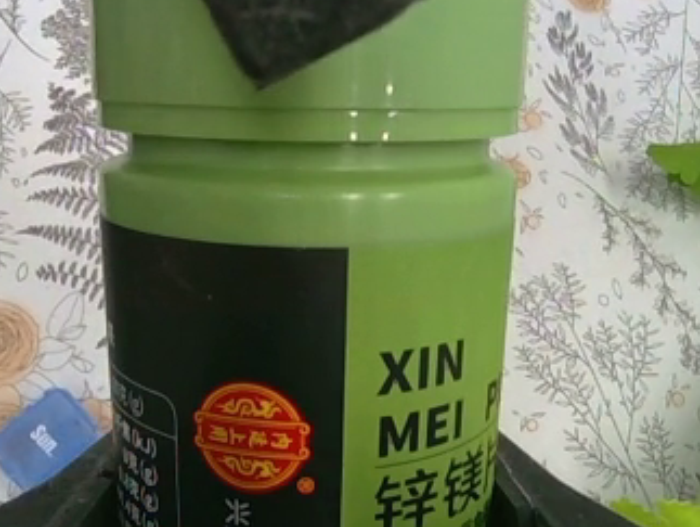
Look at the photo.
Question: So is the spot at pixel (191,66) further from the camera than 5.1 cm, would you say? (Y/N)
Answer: Y.

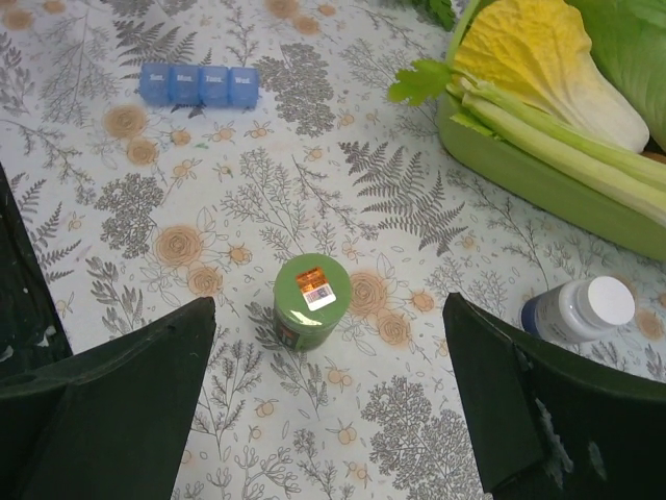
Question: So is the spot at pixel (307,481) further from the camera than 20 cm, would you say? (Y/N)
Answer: Y.

